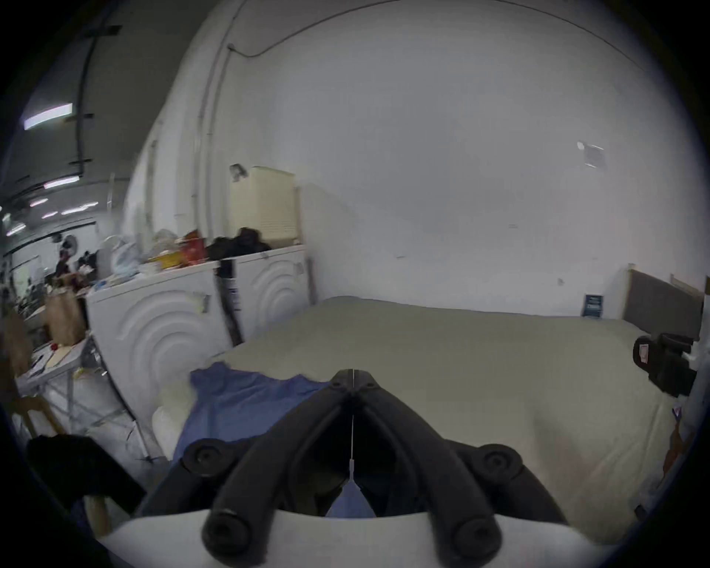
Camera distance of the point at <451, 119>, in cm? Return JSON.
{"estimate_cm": 86.0}
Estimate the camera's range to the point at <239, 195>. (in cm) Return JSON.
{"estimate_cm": 103.5}
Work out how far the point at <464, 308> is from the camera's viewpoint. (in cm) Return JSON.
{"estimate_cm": 109.6}
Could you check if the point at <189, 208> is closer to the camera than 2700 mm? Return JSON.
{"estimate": true}
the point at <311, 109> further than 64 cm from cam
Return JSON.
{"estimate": true}
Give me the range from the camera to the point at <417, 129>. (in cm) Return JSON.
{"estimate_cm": 95.7}
